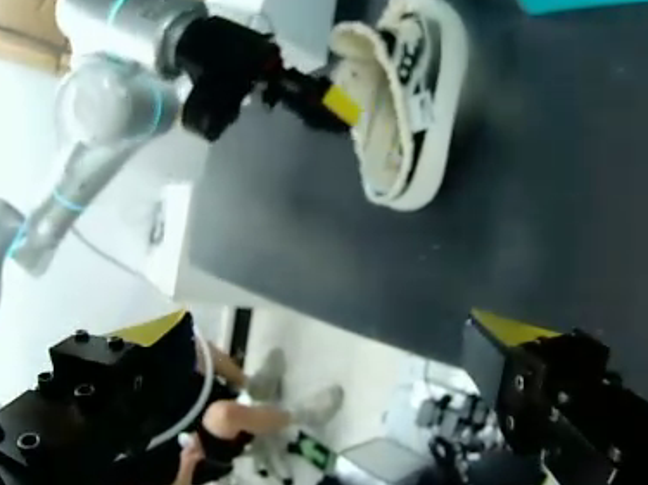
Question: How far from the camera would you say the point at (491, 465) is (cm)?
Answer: The depth is 78.6cm.

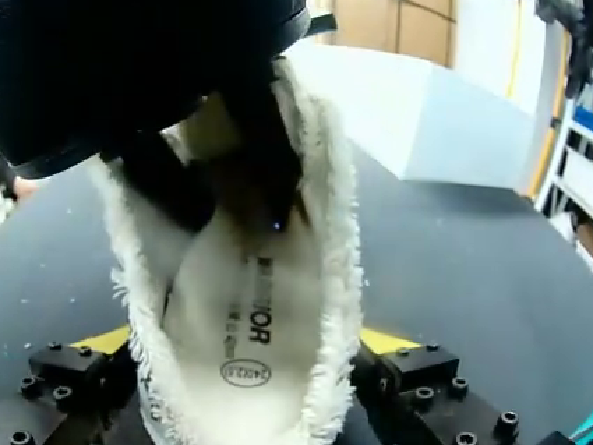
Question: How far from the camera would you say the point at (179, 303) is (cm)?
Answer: The depth is 10.4cm.

